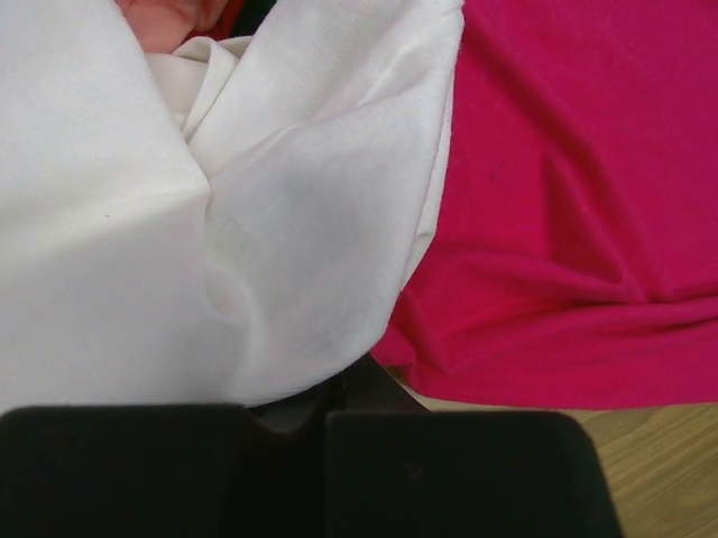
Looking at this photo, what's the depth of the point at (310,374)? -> about 9.2 cm
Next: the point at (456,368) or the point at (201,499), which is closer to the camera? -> the point at (201,499)
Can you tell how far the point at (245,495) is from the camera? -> about 4.0 cm
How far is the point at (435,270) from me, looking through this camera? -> about 20.7 cm
